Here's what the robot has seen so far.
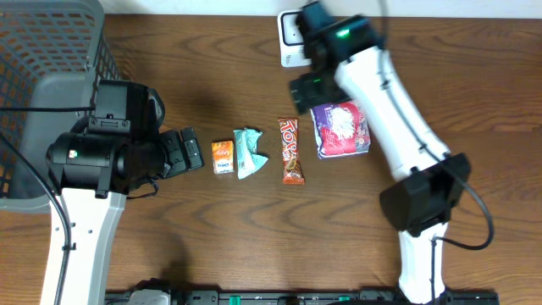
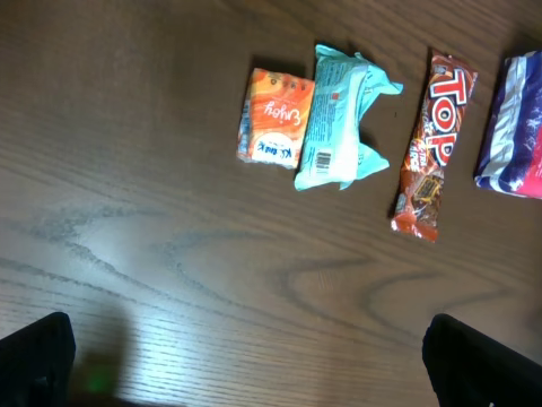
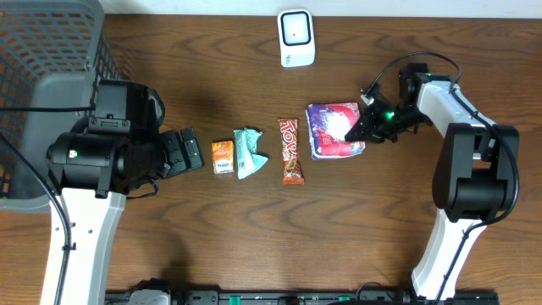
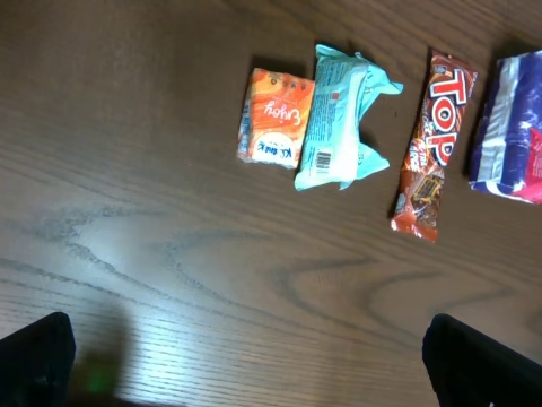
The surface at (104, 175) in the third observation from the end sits 0.301 m from the camera.
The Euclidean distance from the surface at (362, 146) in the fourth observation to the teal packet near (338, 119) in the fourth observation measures 0.031 m.
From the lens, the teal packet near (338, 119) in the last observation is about 0.314 m away.
